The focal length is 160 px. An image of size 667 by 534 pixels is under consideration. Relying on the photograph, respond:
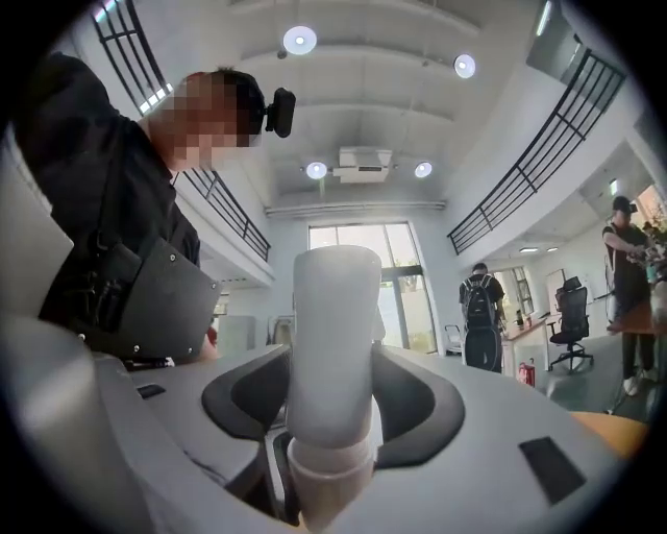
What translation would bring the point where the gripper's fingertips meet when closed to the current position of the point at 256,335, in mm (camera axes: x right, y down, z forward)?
(-2534, 2315, 4615)

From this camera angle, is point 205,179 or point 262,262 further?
point 262,262

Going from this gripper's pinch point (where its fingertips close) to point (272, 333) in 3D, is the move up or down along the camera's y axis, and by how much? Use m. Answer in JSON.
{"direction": "down", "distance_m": 2.095}

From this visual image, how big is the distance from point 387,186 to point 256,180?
5.472 meters

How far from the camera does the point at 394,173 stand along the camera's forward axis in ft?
19.642

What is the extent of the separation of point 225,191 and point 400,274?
20.780ft

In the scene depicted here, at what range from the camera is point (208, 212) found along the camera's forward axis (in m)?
2.214

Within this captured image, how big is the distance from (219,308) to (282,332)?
10.331ft

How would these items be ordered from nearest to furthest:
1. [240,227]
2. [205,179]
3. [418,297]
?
[205,179] < [240,227] < [418,297]

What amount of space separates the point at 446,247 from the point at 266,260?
293.99 inches

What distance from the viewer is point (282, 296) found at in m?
5.261

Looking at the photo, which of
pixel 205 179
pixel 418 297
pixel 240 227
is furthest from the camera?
pixel 418 297

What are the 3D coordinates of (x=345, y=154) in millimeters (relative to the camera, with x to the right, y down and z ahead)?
(431, -3701, 4657)

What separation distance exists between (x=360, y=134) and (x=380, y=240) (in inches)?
165.55

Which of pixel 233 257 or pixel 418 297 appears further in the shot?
pixel 418 297

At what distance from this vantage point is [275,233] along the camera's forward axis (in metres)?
6.171

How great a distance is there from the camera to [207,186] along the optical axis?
2.541 meters

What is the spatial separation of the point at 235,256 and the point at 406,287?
5.804m

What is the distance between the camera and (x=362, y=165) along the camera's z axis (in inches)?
181.38

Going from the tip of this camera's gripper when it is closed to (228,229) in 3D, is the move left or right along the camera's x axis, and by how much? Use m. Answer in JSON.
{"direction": "left", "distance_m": 2.106}

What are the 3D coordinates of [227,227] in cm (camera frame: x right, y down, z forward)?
(-210.8, -74.1, 277.6)

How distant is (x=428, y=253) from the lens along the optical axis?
19.219 feet

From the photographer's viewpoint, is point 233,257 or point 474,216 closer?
point 233,257

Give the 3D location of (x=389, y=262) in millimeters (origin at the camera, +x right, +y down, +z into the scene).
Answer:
(2285, -99, 6137)

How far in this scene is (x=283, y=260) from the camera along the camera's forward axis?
18.913 ft

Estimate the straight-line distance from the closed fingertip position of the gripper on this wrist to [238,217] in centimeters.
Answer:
470.4

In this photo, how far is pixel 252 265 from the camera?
4.040 m
